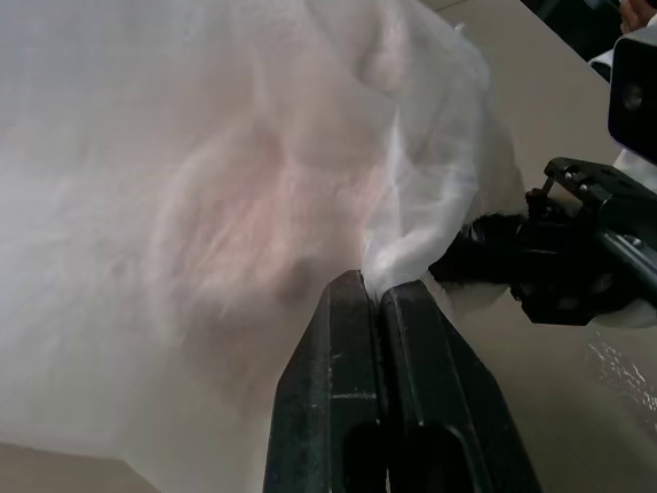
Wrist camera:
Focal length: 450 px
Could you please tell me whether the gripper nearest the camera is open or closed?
Closed, or nearly so
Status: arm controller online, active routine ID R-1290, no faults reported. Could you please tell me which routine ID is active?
The active routine ID is R-1290.
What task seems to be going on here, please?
Handling thin white sheet material
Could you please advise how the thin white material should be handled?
Hold it gently and move it slowly so that it doesn't tear.
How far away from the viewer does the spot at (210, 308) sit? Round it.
I'd say 10 cm.
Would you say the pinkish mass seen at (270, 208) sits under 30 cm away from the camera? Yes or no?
yes
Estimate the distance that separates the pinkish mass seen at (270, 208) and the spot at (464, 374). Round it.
I get 6 cm.
